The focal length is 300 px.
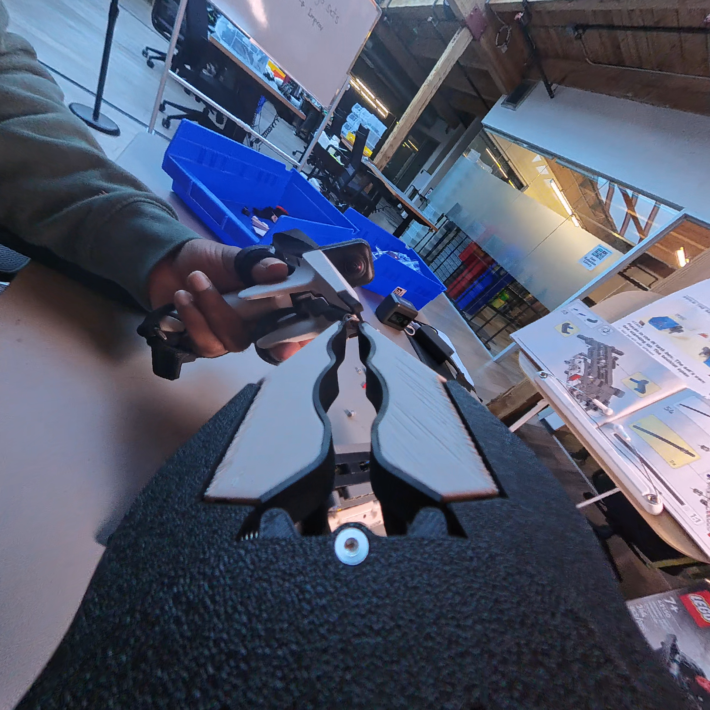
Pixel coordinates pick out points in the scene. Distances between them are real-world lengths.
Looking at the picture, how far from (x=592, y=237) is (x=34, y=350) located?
4939mm

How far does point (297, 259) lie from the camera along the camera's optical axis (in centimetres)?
19.7

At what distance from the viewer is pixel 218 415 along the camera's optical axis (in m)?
0.08

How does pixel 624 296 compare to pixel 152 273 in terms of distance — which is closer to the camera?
pixel 152 273

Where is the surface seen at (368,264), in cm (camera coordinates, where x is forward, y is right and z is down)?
(29.7, 1.3, -9.0)

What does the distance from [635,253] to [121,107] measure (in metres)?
4.96

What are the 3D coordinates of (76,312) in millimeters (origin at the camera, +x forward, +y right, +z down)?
(250, -233, -36)

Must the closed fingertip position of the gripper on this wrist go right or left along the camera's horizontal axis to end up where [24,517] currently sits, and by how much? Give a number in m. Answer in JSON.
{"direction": "left", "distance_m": 0.175}

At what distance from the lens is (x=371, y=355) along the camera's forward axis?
11.0 cm

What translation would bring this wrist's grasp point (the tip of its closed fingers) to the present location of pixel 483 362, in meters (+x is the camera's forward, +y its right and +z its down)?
(3.659, 1.644, 0.111)

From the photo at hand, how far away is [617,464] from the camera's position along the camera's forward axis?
0.38m

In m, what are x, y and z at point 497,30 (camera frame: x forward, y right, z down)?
(4.396, 2.098, -4.783)

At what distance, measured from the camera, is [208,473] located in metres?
0.07

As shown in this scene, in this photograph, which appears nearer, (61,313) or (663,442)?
(61,313)

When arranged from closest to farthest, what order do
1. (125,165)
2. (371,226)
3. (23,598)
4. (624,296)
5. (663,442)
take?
(23,598), (663,442), (125,165), (624,296), (371,226)

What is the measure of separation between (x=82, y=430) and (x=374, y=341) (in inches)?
8.37

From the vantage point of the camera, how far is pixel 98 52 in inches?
104.73

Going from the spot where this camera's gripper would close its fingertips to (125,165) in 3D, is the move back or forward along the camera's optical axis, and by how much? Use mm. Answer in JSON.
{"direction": "forward", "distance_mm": 292}

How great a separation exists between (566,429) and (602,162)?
3.37m

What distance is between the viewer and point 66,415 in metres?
0.20

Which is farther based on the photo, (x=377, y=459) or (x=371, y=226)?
(x=371, y=226)

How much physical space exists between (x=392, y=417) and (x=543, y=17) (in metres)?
6.41

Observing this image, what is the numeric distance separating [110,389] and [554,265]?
4836 millimetres

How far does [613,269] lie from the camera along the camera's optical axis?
10.937 feet

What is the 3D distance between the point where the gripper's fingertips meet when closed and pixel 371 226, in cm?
76.3

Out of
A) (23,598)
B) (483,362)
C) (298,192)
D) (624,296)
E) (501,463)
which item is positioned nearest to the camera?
(501,463)

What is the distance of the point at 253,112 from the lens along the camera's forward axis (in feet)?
8.19
